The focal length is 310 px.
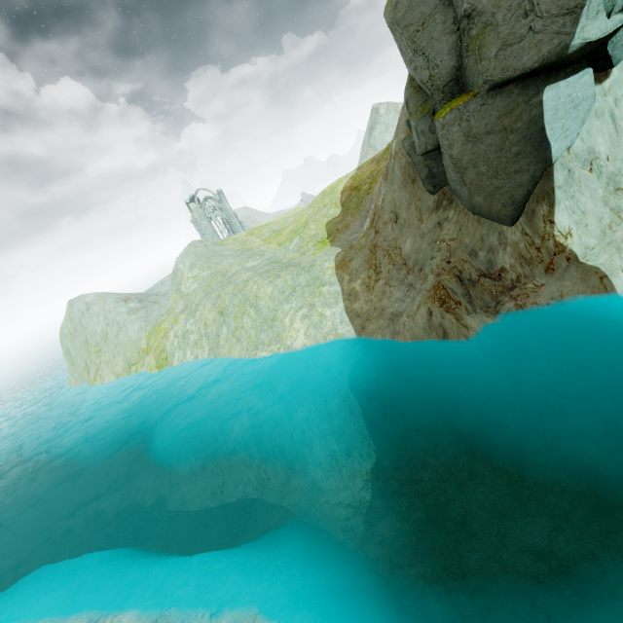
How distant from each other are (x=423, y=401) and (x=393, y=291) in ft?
18.9

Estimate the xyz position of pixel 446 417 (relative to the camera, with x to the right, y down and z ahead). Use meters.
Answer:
(6.06, 4.75, 14.00)

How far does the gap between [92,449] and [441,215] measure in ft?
113

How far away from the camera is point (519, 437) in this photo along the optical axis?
11.8 meters

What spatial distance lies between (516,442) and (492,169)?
10.5 meters

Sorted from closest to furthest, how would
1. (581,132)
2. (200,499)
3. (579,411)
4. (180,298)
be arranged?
(579,411) < (581,132) < (200,499) < (180,298)

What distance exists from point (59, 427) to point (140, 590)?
32.7 metres

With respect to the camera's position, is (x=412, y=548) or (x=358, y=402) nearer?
(x=412, y=548)

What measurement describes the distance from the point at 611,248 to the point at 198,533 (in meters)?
24.4

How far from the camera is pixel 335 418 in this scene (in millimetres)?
16203

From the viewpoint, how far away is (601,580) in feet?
27.3

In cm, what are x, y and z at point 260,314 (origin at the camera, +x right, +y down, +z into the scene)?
(-365, 24, 2222)

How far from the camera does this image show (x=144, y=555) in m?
14.5

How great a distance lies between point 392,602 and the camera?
9516mm

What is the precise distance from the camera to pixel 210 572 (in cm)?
984

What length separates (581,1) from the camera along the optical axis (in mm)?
9297

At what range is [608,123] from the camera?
444 inches

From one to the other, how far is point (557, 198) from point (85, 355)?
4333cm

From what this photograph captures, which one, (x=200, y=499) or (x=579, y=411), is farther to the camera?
(x=200, y=499)

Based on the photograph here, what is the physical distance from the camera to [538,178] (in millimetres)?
12219

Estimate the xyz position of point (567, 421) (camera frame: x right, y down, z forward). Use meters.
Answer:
(9.07, 3.89, 11.06)

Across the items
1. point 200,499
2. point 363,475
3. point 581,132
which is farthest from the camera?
point 200,499

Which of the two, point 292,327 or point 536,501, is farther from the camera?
point 292,327
